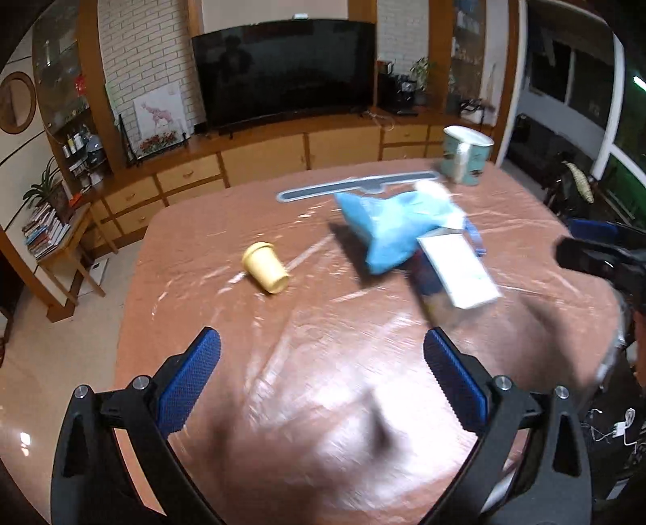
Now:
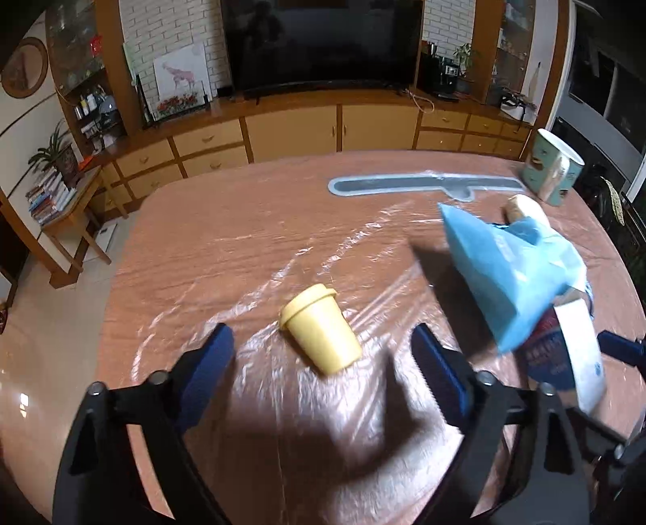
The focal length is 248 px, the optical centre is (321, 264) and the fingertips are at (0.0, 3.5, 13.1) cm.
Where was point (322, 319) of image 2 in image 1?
[262, 258]
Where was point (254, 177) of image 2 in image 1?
[226, 198]
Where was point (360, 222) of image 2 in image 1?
[296, 215]
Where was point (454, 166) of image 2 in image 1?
[376, 171]
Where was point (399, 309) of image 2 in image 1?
[317, 258]
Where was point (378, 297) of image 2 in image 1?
[303, 253]
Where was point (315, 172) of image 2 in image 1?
[269, 188]
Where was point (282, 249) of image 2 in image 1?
[245, 236]
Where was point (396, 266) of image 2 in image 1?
[317, 236]
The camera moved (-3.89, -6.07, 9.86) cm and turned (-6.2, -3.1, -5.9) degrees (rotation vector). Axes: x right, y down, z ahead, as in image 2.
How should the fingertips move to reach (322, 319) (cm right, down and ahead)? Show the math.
Same point in image 1: (262, 258)
Lens distortion: small
Without the rotation = (262, 258) rotated by (6.2, 3.1, 5.9) degrees = (278, 226)
Disparity in y = 226 - 319 = -93 px
Pixels from centre = 226 - 264 = -38 px
Depth = (focal length * move down - pixels from centre * move ahead) / disparity = (248 * (-6.07) - (-38) * 9.86) / (-93) = (-1505.36 - (-374.68)) / (-93) = -1130.68 / (-93) = 12.2 cm
Right of the camera = (x - centre x) * depth / focal length = (322 - 321) * 12.2 / 248 = 0.0 cm
Down from the camera = (y - centre y) * depth / focal length = (319 - 264) * 12.2 / 248 = 2.7 cm
From the fingertips = (right, down, depth) - fingertips = (0.0, 2.7, 12.2) - (0.0, 3.5, 13.1) = (0.0, -0.8, -0.9) cm
Between the fingers? yes
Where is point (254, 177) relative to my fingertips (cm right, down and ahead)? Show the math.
Same point in image 1: (226, 198)
Lens distortion: too large to triangulate
Depth by eye ≈ 23.7 cm
Right of the camera ≈ -6.8 cm
Down from the camera ≈ -8.8 cm
From the fingertips = (right, down, depth) - fingertips = (-6.8, -8.8, 23.7) - (0.0, 3.5, 13.1) = (-6.8, -12.3, 10.6) cm
Between the fingers? no
